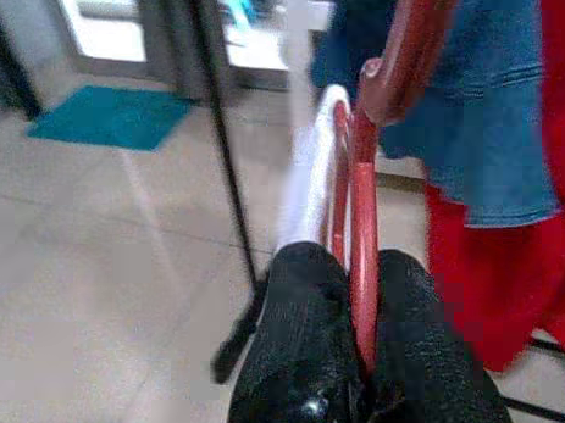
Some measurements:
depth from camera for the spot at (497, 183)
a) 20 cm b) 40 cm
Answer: b
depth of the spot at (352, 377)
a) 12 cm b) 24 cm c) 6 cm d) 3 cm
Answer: c
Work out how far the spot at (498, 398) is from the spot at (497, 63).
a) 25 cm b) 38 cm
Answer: b
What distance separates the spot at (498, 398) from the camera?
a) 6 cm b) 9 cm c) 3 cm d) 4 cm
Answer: a
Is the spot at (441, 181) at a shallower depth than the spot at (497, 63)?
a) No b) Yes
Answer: a
